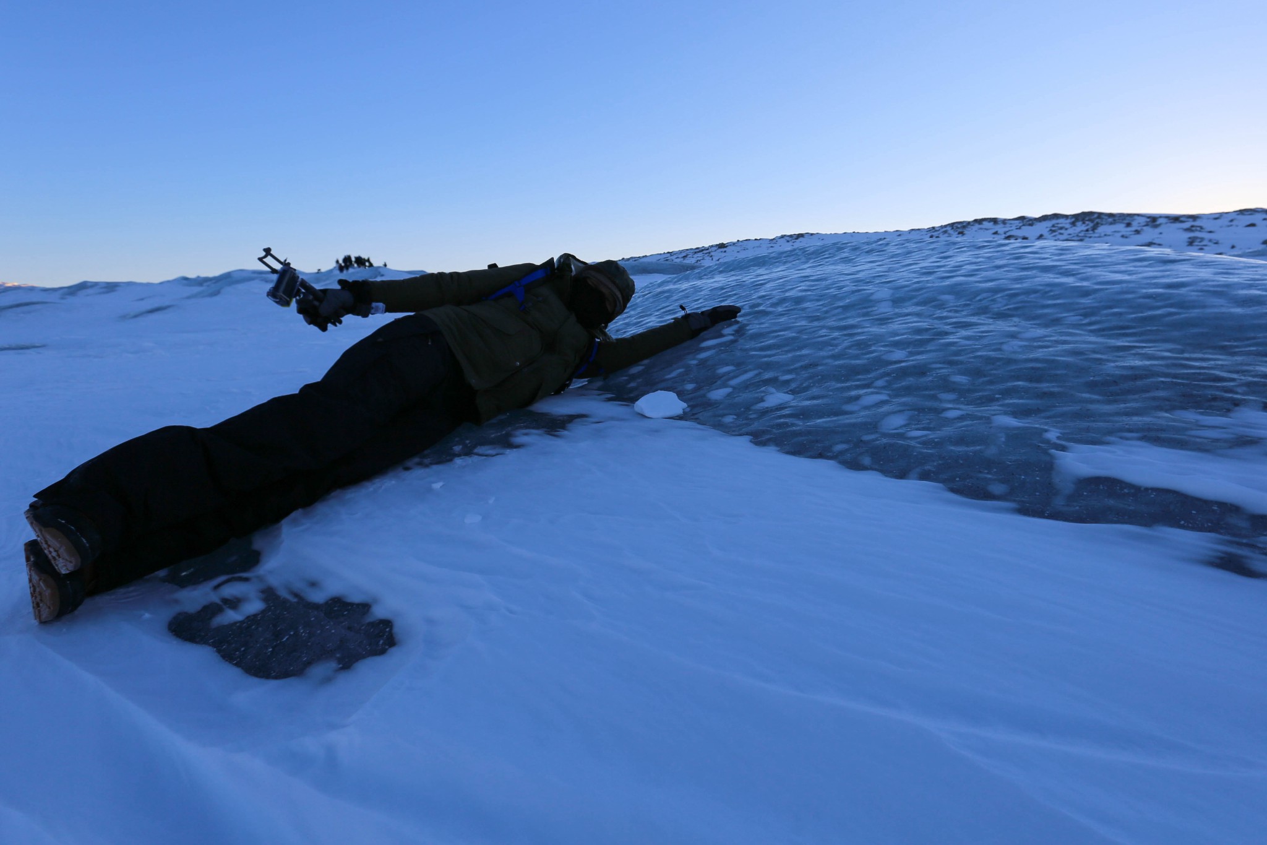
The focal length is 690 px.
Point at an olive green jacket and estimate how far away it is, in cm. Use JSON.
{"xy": [518, 333], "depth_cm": 207.2}
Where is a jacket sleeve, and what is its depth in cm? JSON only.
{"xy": [443, 288], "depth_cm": 207.2}
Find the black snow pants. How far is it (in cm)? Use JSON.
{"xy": [268, 455], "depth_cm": 149.1}
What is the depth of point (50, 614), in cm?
115.7
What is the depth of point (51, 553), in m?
1.160
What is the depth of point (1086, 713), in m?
0.876
